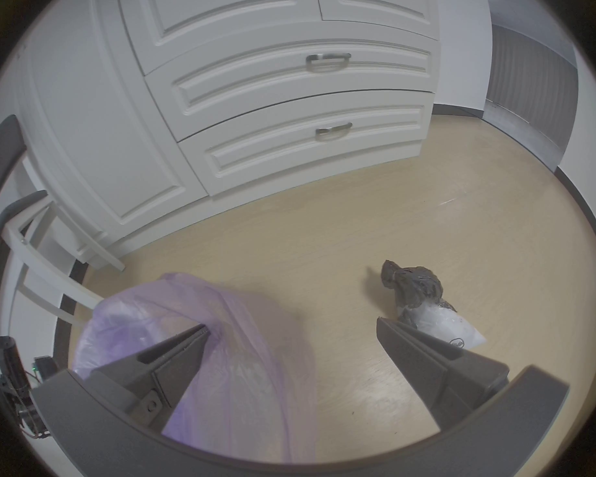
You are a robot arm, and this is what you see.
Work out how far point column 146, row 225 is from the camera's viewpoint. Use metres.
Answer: 0.461 metres
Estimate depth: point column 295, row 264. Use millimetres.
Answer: 376 millimetres
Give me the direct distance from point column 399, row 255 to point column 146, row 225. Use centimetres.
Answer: 77.2 centimetres
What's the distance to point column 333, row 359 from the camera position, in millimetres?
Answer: 249 millimetres
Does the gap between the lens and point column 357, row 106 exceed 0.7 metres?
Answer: nope
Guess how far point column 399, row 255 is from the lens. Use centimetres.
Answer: 34.1 centimetres
